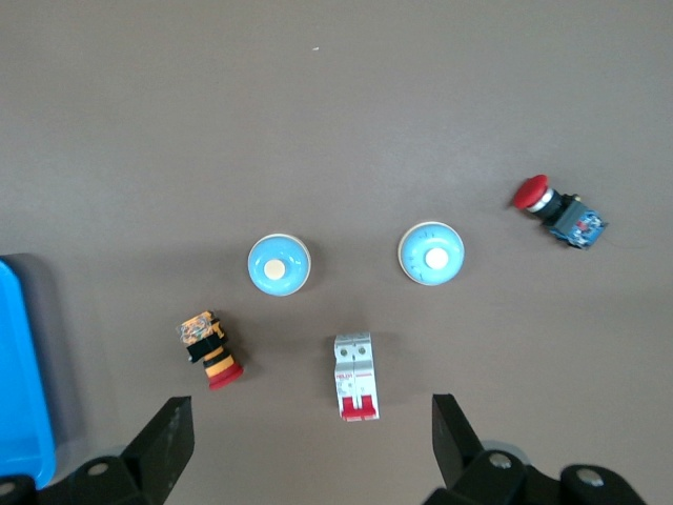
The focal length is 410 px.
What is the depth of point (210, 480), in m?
0.459
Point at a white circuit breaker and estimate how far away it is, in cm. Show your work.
Position in the image: (353, 370)
Edge pixels: (336, 379), (374, 375)
Size in pixels = sqrt((374 - 336)**2 + (379 - 375)**2) = 38 px
Real size ~ 3.6 cm
Distance from the camera = focal length * real size / size in pixels = 410 * 3.6 / 38 = 38.8 cm
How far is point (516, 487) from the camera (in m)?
0.094
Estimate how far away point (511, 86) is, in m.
0.391
